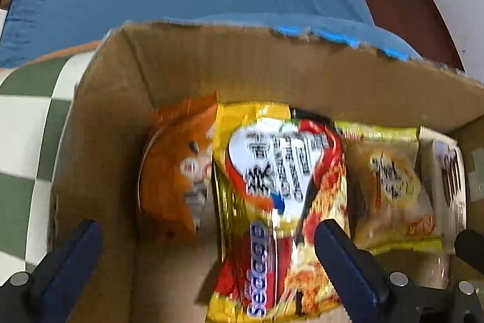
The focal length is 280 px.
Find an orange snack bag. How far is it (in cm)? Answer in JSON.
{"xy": [174, 170], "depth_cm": 15.0}
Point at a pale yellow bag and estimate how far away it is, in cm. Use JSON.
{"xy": [391, 188], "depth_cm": 15.5}
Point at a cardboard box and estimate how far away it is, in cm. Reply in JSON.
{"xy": [116, 126], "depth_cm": 14.2}
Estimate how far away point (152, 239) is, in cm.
17.1
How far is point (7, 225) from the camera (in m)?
0.177
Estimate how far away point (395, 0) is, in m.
1.182
